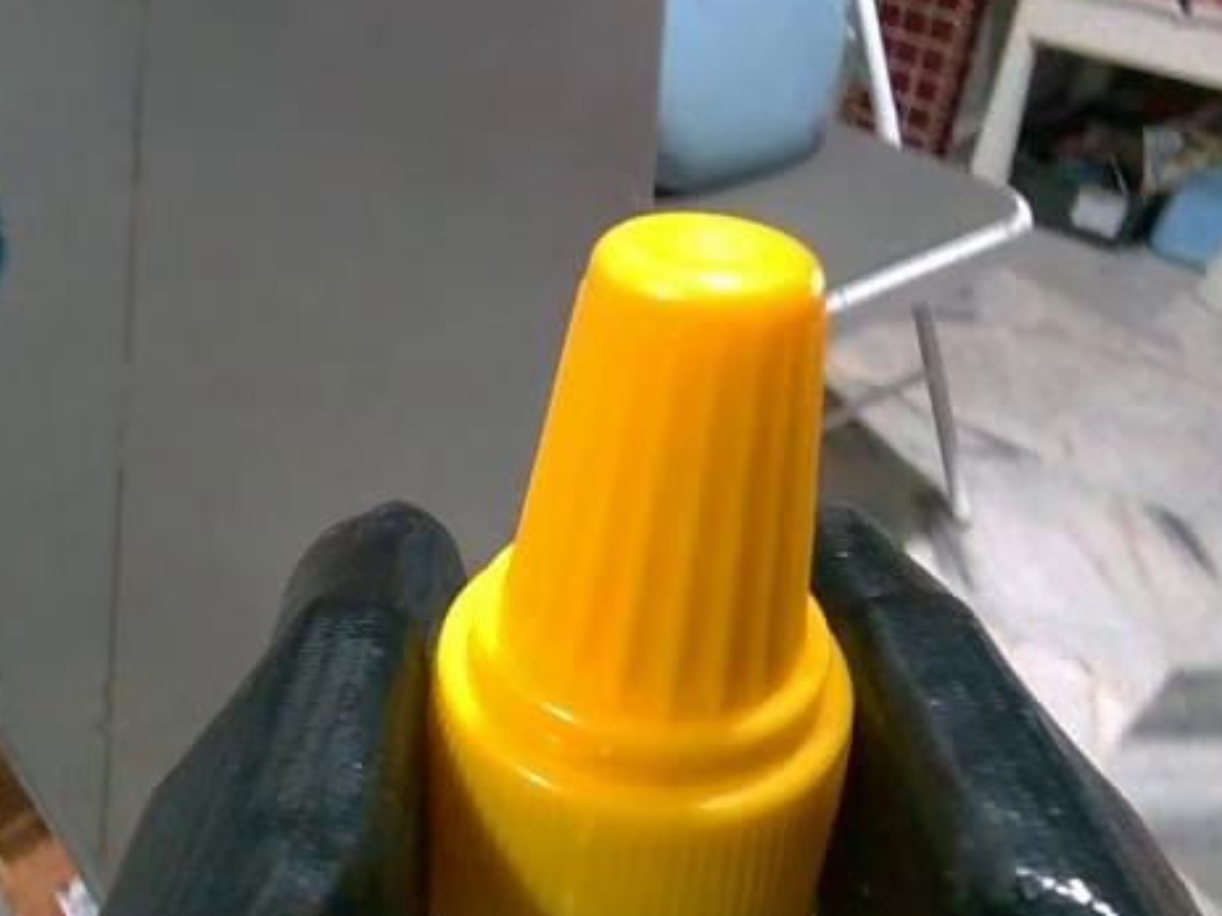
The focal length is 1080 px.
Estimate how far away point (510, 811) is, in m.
0.065
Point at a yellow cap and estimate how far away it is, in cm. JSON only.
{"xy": [645, 721], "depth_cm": 6.2}
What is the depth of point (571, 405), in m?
0.062
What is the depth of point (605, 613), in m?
0.062
